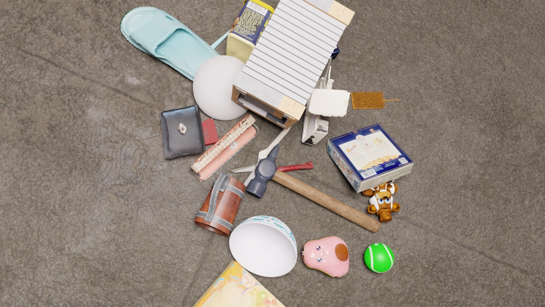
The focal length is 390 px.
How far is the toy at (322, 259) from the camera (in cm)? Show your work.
Opposite edges: (301, 255), (348, 255)
Physical size ≈ 10.4 cm
Size in pixels = 348 - 301 = 47 px
Depth = focal length · physical size / size in pixels = 390 · 10.4 / 47 = 86.3 cm
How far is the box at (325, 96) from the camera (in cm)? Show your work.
Opposite edges: (331, 57), (303, 143)
Physical size ≈ 20.1 cm
Size in pixels = √((331 - 303)² + (143 - 57)²) = 90 px
Depth = focal length · physical size / size in pixels = 390 · 20.1 / 90 = 87.1 cm
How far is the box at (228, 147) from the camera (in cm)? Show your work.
Opposite edges: (194, 174), (255, 120)
Physical size ≈ 18.4 cm
Size in pixels = √((255 - 194)² + (174 - 120)²) = 81 px
Depth = focal length · physical size / size in pixels = 390 · 18.4 / 81 = 88.6 cm
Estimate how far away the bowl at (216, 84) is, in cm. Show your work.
Opposite edges: (220, 55), (220, 120)
Physical size ≈ 14.9 cm
Size in pixels = 120 - 55 = 65 px
Depth = focal length · physical size / size in pixels = 390 · 14.9 / 65 = 89.4 cm
